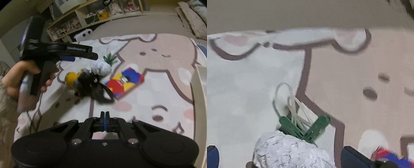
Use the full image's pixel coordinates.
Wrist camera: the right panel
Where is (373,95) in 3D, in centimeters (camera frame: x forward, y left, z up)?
(30.1, -9.2, -1.7)

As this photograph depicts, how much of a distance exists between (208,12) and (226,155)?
40.4cm

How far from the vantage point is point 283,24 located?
0.444 meters

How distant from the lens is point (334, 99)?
28.7 centimetres

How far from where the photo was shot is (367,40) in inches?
15.49

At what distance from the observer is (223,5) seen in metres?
0.497

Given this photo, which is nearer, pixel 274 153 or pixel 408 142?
pixel 274 153

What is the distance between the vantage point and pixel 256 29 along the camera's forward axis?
0.417 metres

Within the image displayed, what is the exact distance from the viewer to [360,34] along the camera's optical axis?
39.9 cm

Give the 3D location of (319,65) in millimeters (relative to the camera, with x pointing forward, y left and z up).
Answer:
(334, -15, 29)

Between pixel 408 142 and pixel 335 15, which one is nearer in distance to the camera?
pixel 408 142

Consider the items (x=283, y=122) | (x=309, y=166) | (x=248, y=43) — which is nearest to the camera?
(x=309, y=166)

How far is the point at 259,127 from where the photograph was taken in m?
0.241

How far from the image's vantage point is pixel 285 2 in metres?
0.529

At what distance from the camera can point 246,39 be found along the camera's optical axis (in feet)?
1.153

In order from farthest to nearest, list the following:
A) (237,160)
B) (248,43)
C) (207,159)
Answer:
(248,43) → (237,160) → (207,159)

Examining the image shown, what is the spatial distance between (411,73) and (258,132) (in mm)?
278

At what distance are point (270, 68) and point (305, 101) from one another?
7.8 centimetres

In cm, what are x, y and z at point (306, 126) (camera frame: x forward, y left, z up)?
(24.2, 0.5, -4.9)

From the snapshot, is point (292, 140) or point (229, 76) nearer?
point (292, 140)

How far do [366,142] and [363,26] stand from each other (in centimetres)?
33.1

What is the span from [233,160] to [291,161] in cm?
7.2

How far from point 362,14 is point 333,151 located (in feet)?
1.429
